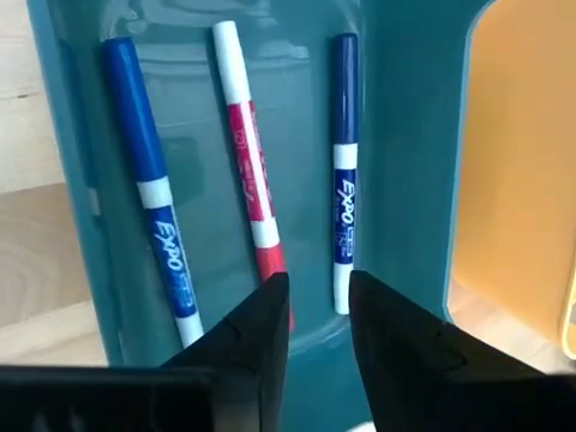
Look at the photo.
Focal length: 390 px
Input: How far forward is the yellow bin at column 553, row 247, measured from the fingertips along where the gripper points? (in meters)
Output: 0.067 meters
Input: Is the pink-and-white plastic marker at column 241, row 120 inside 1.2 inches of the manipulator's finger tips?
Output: no
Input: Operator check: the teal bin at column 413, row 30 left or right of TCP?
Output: right
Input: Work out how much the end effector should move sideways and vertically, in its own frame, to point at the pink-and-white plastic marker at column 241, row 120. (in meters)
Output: left: 0.022 meters / up: 0.040 meters
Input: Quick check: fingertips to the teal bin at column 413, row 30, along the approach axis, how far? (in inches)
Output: 3.0 inches
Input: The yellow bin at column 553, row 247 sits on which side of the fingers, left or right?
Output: right
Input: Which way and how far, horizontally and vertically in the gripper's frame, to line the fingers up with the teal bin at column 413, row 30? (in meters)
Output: right: 0.047 meters / up: 0.074 meters
